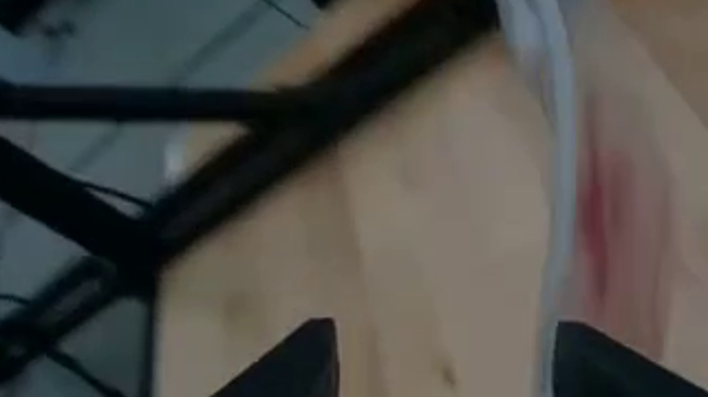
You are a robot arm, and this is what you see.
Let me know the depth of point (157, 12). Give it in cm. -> Maybe 326.8 cm.
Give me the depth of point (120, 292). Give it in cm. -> Roughly 65.1 cm.
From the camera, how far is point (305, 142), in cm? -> Its depth is about 56.9 cm.
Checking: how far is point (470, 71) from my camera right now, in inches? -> 20.1 in or so.
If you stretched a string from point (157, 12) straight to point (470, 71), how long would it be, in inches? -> Best guess: 118.6 in.
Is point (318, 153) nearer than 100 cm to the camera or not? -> Yes.
